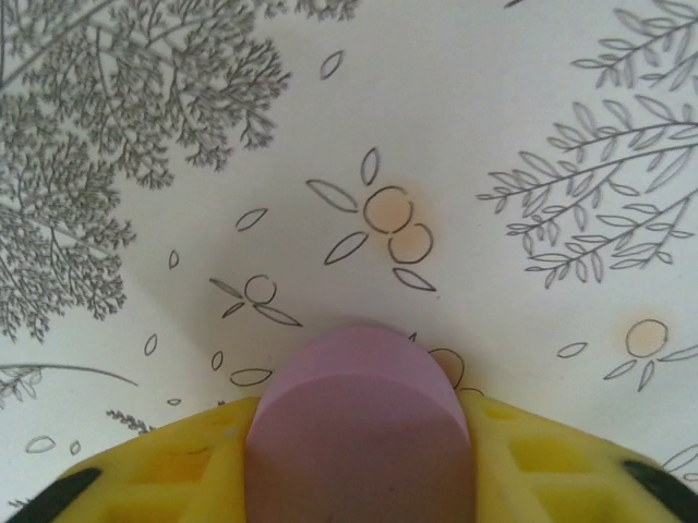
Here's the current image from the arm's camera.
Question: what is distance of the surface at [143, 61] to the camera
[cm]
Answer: About 8.0 cm.

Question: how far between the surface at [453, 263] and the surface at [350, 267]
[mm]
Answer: ~21 mm

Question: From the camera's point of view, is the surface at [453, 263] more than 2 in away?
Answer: Yep

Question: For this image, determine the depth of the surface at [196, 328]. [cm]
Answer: About 9.4 cm from the camera.

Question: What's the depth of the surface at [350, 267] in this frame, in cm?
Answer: That's 8.7 cm.

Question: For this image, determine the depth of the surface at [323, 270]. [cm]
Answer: Close to 8.8 cm.

